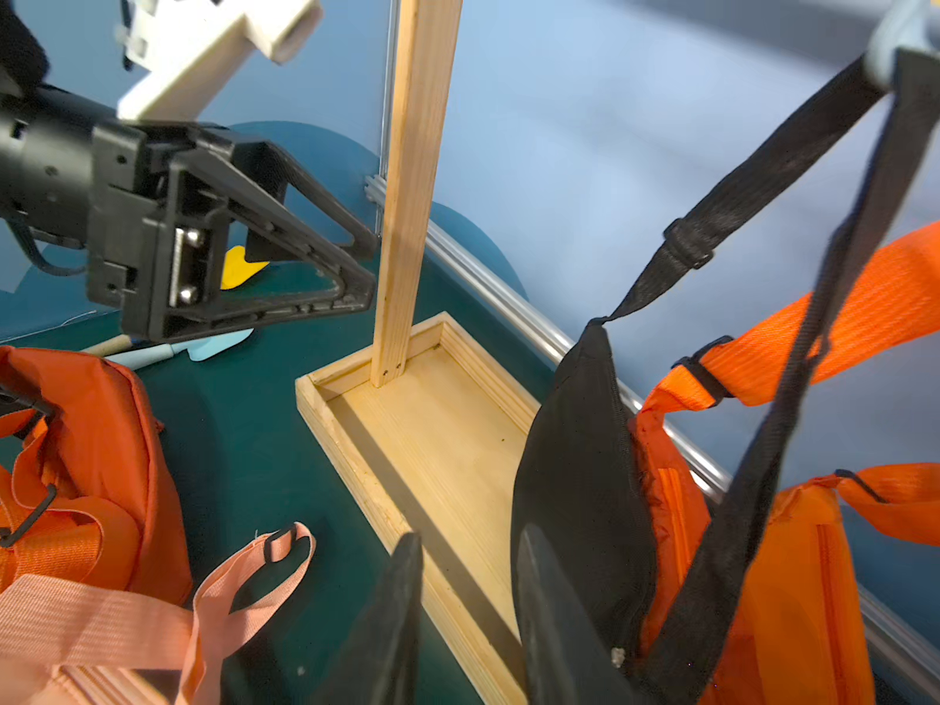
What lateral offset separates the orange bag at column 86, row 520 from the gripper's fingertips? No need to be exact.
Answer:
291 mm to the left
How far does the hand have to reach forward to get level with the orange bag at column 86, row 520? No need to be exact.
Answer:
146 mm
